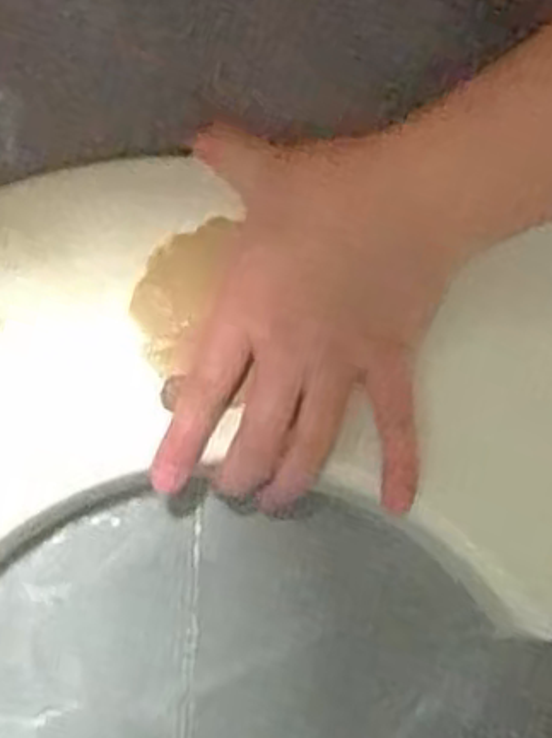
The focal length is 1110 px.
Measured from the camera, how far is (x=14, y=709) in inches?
18.26

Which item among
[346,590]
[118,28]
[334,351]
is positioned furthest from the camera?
[118,28]

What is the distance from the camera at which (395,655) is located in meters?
0.481

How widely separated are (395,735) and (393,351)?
0.165m

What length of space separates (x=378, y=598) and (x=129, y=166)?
21.4cm

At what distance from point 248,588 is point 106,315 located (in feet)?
0.434

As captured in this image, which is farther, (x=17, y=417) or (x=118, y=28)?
(x=118, y=28)

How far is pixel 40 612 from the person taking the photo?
1.555 ft

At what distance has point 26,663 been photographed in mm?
469

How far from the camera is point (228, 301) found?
0.447 m

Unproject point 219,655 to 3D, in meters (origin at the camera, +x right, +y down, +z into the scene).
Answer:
(-0.024, 0.122, 0.474)

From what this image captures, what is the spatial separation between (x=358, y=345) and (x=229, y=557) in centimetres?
11.4

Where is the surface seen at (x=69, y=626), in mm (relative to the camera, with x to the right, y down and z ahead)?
(-89, 110, 473)

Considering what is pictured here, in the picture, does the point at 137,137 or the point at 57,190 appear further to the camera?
the point at 137,137

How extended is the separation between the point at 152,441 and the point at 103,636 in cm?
9.4

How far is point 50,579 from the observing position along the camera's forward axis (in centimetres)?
47.7

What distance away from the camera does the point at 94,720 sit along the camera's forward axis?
467mm

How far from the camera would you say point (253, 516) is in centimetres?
48.3

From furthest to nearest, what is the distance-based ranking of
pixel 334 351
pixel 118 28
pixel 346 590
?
pixel 118 28 → pixel 346 590 → pixel 334 351

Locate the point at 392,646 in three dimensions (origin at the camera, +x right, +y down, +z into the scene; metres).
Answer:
(0.049, 0.118, 0.482)

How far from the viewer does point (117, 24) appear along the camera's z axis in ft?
1.779

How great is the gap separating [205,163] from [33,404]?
12.5 centimetres
